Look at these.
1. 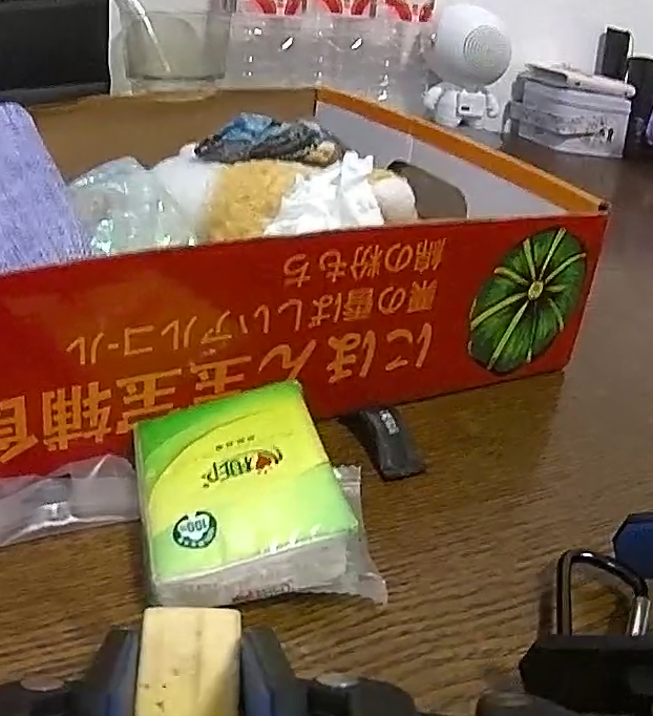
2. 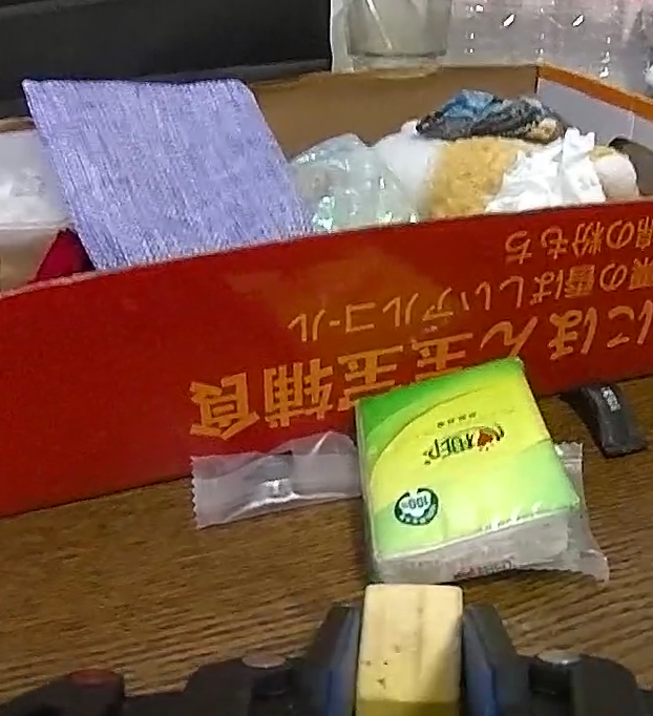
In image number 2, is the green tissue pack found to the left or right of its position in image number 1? right
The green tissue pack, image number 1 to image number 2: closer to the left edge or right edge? right edge
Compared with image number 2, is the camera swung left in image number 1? no
